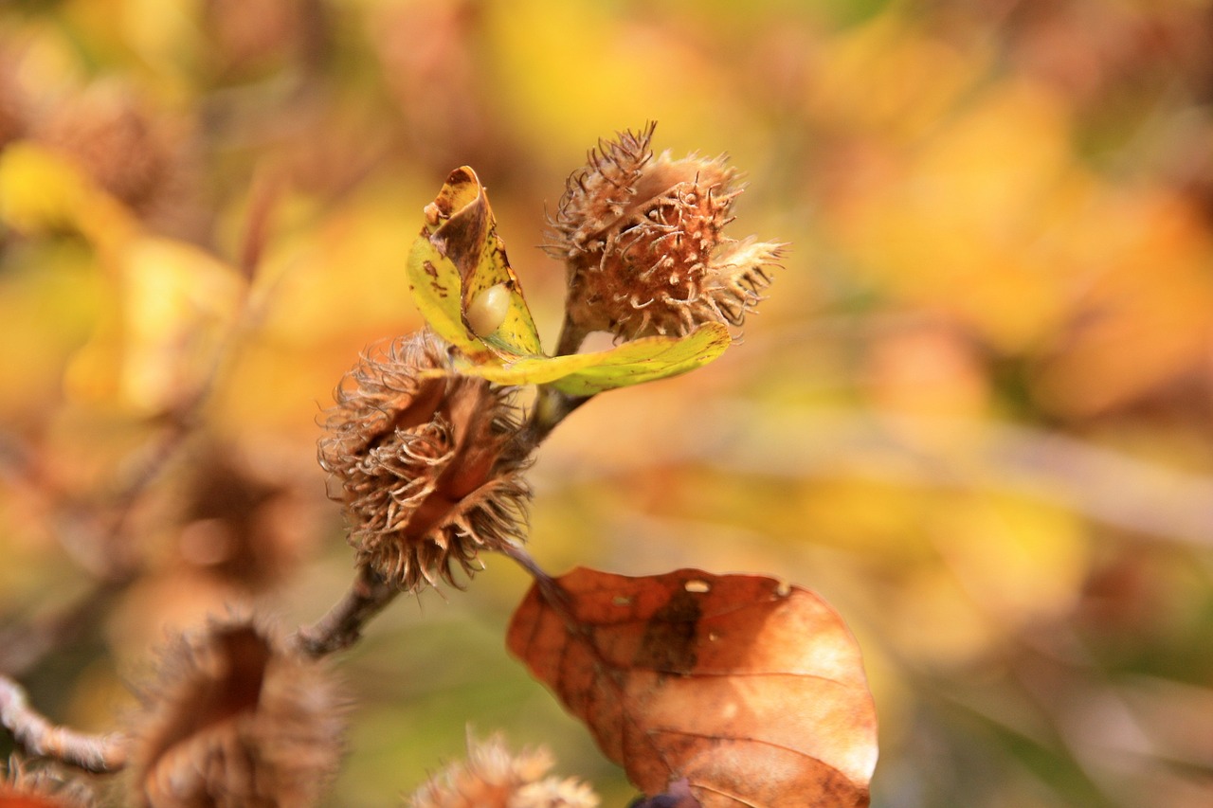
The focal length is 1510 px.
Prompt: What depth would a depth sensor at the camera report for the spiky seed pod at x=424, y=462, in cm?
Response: Roughly 13.8 cm.

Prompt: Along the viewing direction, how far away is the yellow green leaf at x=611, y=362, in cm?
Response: 13.1 cm from the camera.

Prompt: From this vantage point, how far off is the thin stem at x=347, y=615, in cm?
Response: 14.9 cm or so.

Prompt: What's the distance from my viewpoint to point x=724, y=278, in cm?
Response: 14.4 cm or so.

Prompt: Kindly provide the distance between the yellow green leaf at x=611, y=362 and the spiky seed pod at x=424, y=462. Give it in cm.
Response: That's roughly 2.0 cm.

